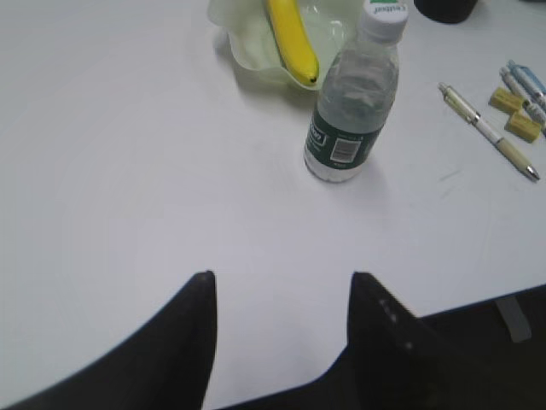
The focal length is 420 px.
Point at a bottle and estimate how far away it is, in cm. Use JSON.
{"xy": [355, 100], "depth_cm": 31.8}
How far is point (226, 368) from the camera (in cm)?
30.9
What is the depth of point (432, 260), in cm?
37.0
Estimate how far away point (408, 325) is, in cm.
8.8
